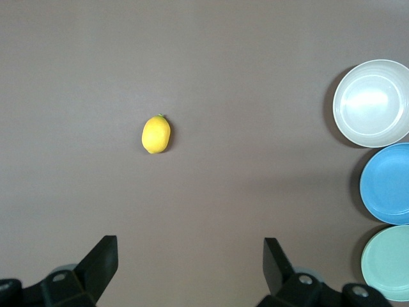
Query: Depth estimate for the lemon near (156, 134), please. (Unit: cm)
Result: Roughly 55.7 centimetres from the viewpoint.
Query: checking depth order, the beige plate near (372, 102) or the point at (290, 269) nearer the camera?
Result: The point at (290, 269) is closer to the camera.
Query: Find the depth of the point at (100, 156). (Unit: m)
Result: Maybe 0.622 metres.
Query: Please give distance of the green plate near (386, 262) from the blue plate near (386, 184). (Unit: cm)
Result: About 20.1 centimetres.
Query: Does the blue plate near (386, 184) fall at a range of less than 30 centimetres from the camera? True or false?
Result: false
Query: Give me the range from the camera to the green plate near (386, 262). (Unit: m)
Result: Around 0.618 metres.
